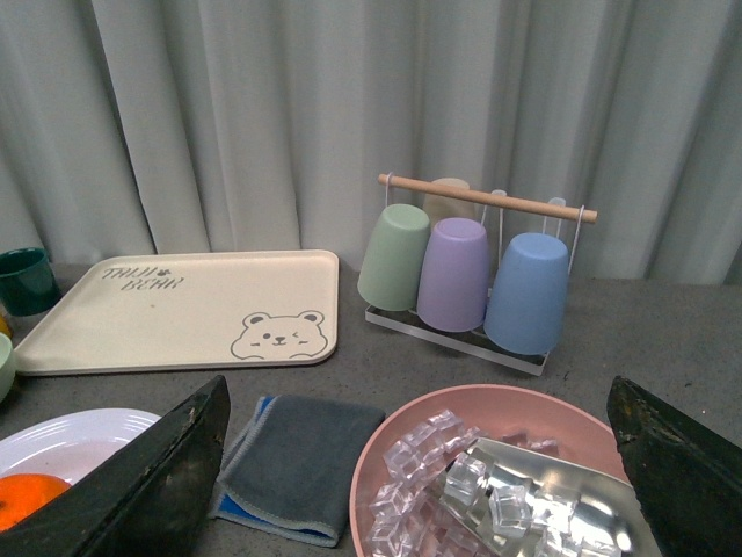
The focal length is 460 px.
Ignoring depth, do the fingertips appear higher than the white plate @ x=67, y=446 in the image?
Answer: yes
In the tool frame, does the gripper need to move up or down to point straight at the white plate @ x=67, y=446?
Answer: down
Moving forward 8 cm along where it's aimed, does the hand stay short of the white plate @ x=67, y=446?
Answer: yes
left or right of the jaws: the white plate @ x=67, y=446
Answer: left
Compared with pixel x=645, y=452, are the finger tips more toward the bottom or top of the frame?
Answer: top
